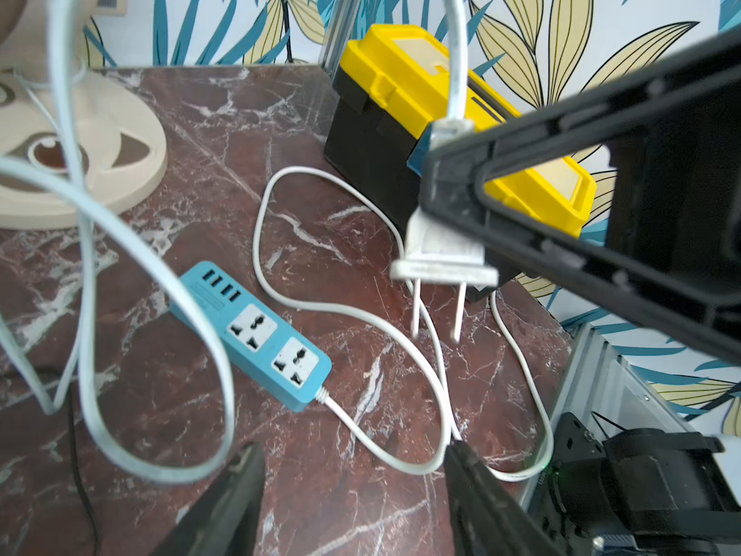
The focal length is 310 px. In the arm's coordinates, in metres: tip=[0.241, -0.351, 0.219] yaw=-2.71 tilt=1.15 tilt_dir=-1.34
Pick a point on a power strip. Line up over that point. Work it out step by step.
Power strip: pixel (249, 333)
Going straight down, the gripper lands at: (245, 496)
Error right in the image ≈ -0.023 m
Error up in the image ≈ 0.114 m
Image right, in the arm's axes = (cos(yaw), sin(yaw)) = (cos(-2.71), sin(-2.71)) = (-0.908, -0.418)
Image up, in the arm's axes = (-sin(yaw), cos(yaw)) = (0.418, -0.908)
Move = error right × image right + error up × image up = -0.023 × (-0.908, -0.418) + 0.114 × (0.418, -0.908) = (0.069, -0.094) m
Goal = tip + move = (0.241, -0.351) + (0.069, -0.094) = (0.310, -0.445) m
Distance to move = √(0.069² + (-0.094)²) = 0.117 m
Already lined up (within 0.02 m)? 0.117 ≥ 0.02, so no
